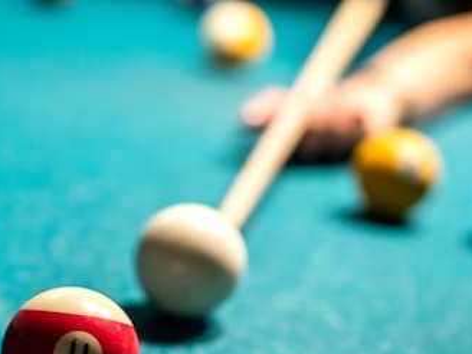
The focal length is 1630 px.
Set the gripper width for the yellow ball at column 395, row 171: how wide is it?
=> approximately 5.5 centimetres
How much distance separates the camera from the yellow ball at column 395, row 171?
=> approximately 104.5 centimetres
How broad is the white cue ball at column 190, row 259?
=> approximately 5.8 centimetres
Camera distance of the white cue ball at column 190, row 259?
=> approximately 83.4 centimetres
